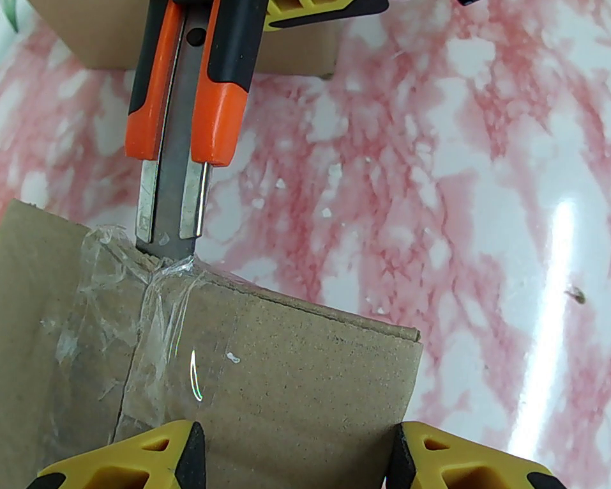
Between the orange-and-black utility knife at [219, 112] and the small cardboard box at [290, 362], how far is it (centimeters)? 6.2
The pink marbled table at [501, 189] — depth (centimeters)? 26.6
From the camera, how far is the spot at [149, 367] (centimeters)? 9.6
